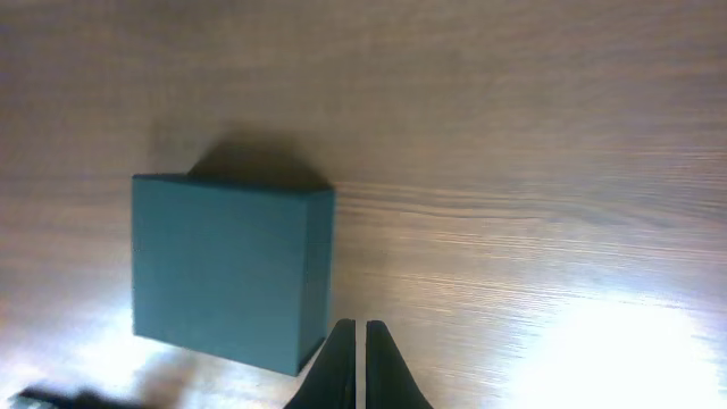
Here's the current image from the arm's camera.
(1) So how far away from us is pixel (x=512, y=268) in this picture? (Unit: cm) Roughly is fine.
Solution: 38 cm
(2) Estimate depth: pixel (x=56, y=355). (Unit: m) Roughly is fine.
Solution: 0.57 m
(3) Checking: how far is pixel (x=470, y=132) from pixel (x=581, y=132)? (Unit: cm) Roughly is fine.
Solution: 10 cm
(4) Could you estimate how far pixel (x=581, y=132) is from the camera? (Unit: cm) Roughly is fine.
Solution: 35 cm
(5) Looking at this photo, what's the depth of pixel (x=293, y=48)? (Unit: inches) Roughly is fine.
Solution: 16 in
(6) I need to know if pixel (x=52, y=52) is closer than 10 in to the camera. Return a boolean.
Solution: false
